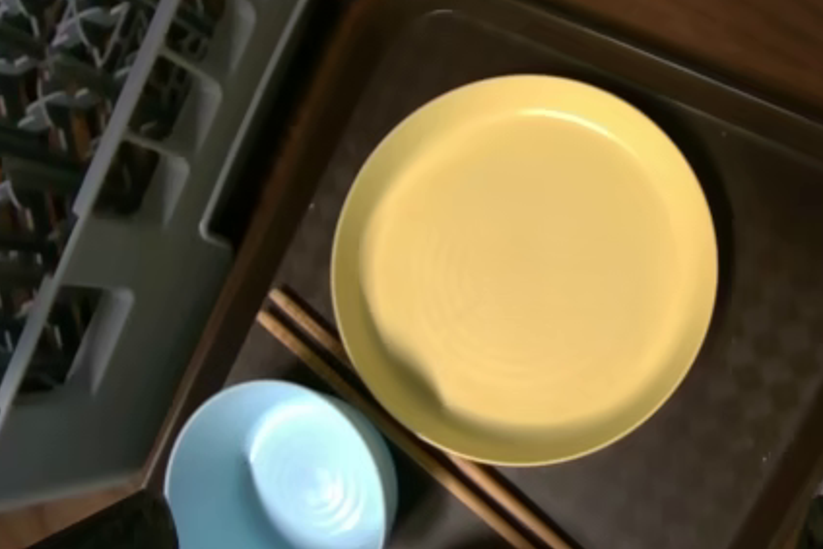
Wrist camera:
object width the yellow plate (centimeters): 19
